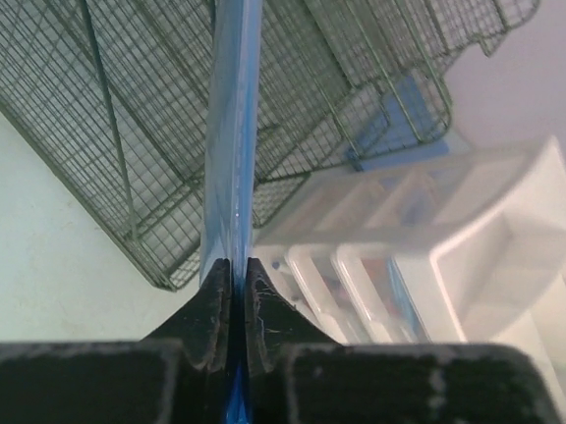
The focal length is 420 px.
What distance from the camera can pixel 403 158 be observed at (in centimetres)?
68.5

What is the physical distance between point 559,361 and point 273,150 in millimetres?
367

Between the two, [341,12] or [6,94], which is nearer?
[6,94]

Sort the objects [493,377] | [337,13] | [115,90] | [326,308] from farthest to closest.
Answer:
[337,13] > [326,308] > [115,90] > [493,377]

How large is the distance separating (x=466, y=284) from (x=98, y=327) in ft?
1.082

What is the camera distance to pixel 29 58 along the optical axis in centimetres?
35.0

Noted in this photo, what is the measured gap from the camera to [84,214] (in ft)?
1.219

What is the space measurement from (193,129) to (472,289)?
313 mm

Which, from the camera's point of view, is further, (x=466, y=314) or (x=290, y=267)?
(x=290, y=267)

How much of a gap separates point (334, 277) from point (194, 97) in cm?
24.1

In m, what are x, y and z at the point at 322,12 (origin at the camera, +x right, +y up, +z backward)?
(0.053, 0.276, -0.591)

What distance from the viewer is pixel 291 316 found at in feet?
0.303

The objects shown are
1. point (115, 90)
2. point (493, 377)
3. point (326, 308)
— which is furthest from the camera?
point (326, 308)

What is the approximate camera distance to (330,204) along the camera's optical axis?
486 millimetres

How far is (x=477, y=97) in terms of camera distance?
28.20 inches

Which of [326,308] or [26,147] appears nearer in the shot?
[26,147]

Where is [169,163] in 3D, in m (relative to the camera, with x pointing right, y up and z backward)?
(-0.117, 0.050, -0.427)

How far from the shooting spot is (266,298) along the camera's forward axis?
0.103m

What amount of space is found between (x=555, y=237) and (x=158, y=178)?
0.382 m

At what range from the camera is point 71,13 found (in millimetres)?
376

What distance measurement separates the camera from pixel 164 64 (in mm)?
434

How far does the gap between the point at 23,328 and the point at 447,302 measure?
1.118ft

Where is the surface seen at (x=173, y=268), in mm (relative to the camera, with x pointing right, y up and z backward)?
(-112, -57, -421)
